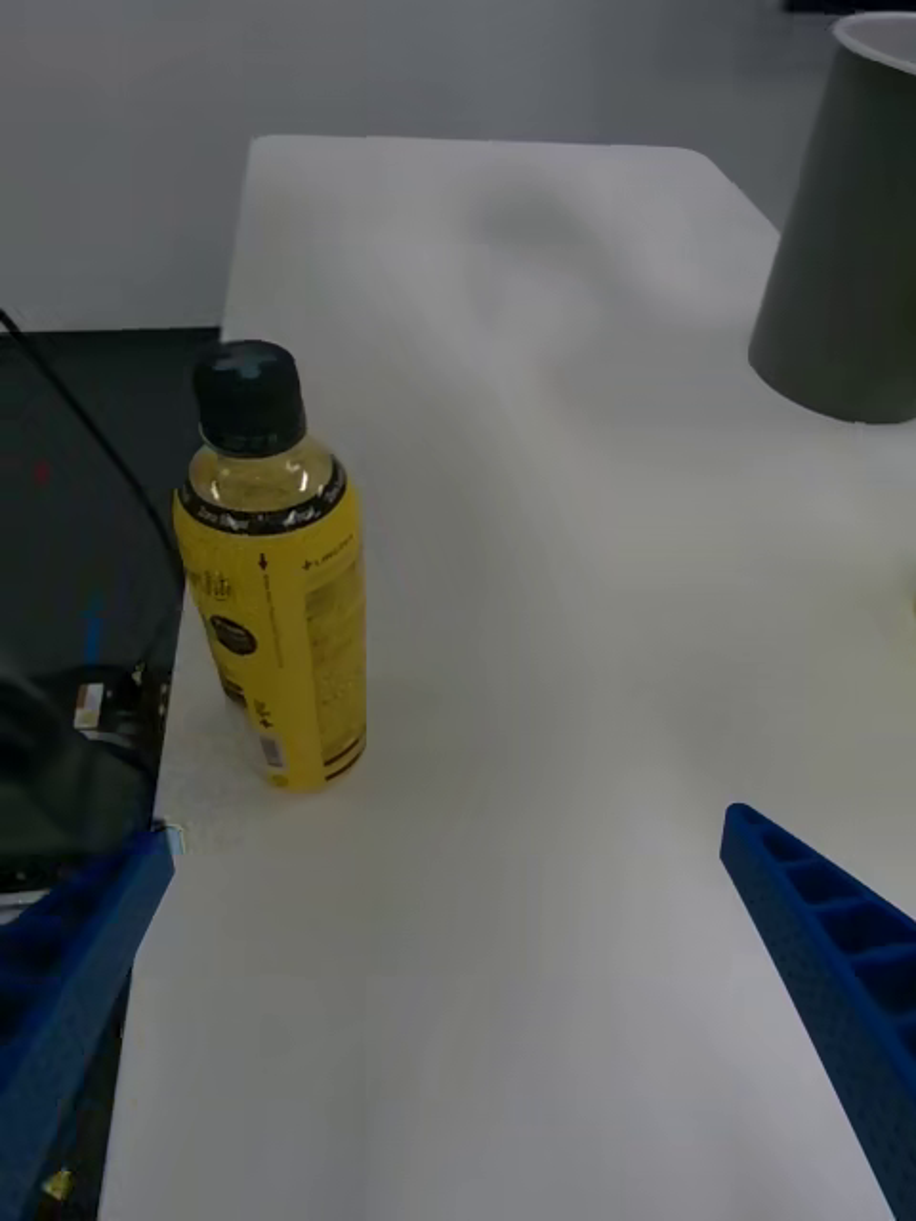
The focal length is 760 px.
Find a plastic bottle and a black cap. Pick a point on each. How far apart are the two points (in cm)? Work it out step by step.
Plastic bottle: at (271, 548), depth ≈ 23.7 cm
Black cap: at (247, 395), depth ≈ 21.2 cm
Gap across the image ≈ 4.1 cm
Depth gap = 23.7 - 21.2 = 2.5 cm
Straight-line distance = √(gap across the image² + depth gap²) = √(4.1² + 2.5²) = 4.8 cm
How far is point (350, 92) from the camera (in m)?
1.609
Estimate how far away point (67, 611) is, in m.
1.354
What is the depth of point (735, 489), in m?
0.534
